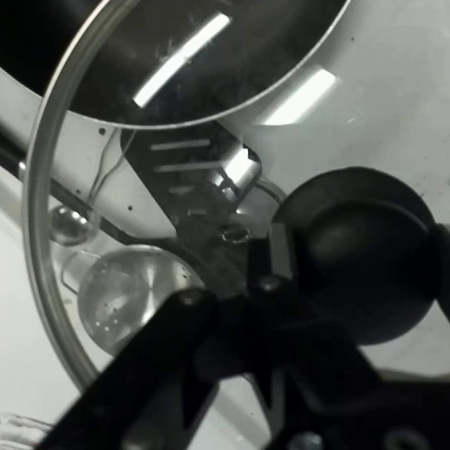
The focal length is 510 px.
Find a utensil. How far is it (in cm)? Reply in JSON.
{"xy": [130, 281], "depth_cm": 39.9}
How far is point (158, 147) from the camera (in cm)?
39.1
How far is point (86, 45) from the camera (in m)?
0.20
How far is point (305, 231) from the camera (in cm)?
15.9
